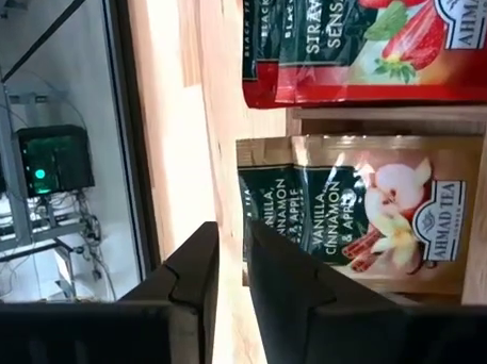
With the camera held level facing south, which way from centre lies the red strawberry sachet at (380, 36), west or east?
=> West.
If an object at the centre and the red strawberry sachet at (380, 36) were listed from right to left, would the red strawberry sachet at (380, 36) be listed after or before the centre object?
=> Before.
